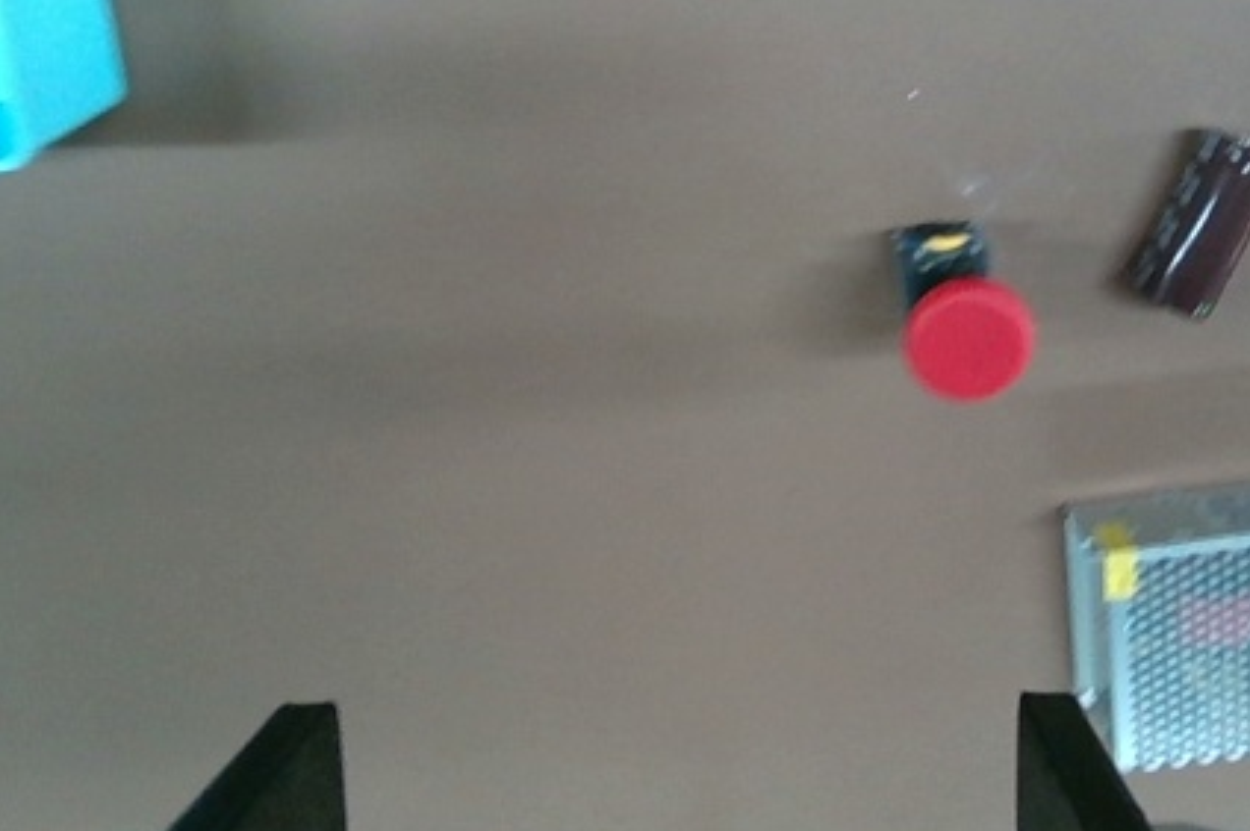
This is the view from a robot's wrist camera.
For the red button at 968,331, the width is 3.8 cm.
